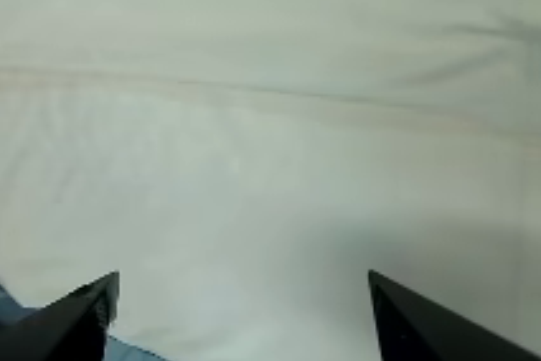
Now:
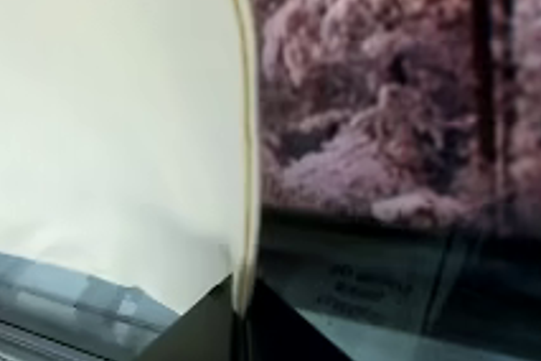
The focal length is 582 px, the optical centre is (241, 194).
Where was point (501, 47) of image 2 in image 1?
out of view
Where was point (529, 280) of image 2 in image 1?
out of view
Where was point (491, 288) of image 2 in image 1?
out of view
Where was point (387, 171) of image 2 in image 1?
out of view
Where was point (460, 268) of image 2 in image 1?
out of view
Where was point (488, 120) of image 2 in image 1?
out of view
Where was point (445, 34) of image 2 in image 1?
out of view
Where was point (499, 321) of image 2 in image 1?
out of view
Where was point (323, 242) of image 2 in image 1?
out of view
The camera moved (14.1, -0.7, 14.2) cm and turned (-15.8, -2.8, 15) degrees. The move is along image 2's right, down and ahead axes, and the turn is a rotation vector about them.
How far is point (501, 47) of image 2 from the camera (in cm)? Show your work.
In image 1: out of view, so can't triangulate
Depth ≈ 12.4 cm
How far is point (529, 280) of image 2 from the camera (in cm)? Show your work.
In image 1: out of view, so can't triangulate
Depth ≈ 16.1 cm
